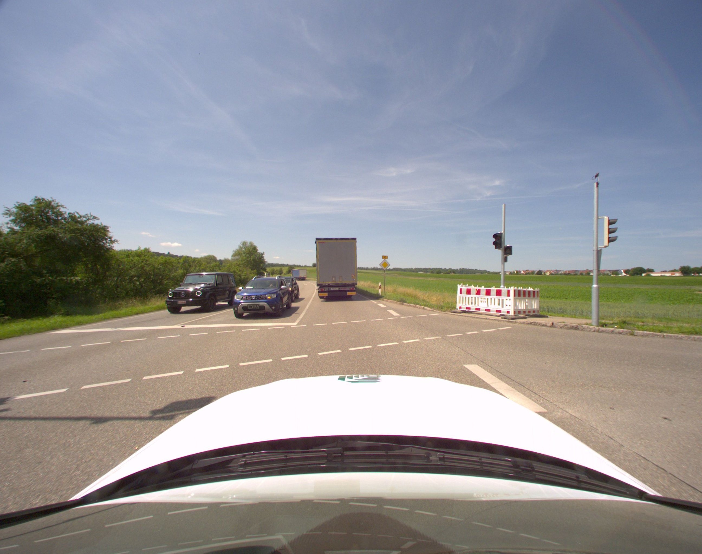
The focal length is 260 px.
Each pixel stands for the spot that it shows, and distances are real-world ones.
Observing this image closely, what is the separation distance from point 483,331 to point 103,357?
894 cm

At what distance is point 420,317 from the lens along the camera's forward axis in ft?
32.1

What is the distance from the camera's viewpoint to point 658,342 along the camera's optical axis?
625cm

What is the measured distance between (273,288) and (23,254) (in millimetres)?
19433

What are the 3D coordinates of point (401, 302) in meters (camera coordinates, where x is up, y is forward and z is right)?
(-1.43, 13.94, 2.43)

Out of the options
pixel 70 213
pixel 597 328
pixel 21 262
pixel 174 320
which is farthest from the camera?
pixel 70 213

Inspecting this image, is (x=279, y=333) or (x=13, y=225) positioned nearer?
(x=279, y=333)

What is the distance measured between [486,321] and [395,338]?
427cm

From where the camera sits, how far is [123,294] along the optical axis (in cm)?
2383

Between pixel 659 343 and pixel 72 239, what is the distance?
28.3 m

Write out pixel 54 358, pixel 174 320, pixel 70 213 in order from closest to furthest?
pixel 54 358 < pixel 174 320 < pixel 70 213

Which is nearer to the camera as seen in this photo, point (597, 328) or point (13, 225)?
point (597, 328)

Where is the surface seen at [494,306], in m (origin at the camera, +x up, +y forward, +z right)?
(-1.39, 11.85, 6.24)

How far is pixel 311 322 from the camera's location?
8975 mm

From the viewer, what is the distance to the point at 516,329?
25.0 feet

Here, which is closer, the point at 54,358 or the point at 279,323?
the point at 54,358

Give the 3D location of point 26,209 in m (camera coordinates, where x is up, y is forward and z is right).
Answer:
(4.03, 16.25, -20.37)

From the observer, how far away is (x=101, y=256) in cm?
1956

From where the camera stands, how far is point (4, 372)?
454 cm

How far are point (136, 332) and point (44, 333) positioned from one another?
11.0 feet

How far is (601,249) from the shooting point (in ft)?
25.5

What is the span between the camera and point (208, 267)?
131 feet

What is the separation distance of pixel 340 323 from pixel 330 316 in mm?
1573
